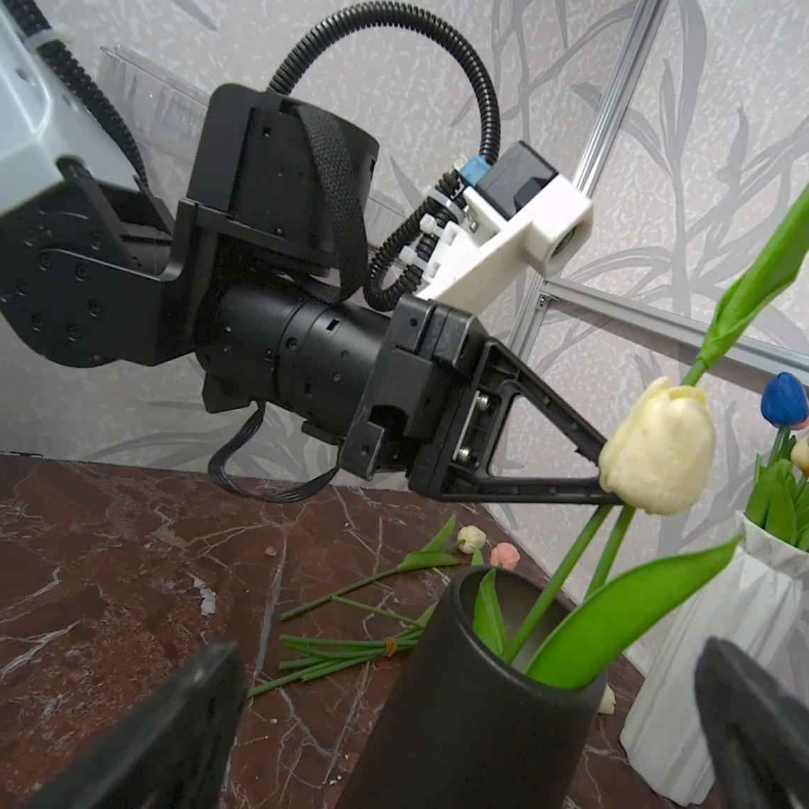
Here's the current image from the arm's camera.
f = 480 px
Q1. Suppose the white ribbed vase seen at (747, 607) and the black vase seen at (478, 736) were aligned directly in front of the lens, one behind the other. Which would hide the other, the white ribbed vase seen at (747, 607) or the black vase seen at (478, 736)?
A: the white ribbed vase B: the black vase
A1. B

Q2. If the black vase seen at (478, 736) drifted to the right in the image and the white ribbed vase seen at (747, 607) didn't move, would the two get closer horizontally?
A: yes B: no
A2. A

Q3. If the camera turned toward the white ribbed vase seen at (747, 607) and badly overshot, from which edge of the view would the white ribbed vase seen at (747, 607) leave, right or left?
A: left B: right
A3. A

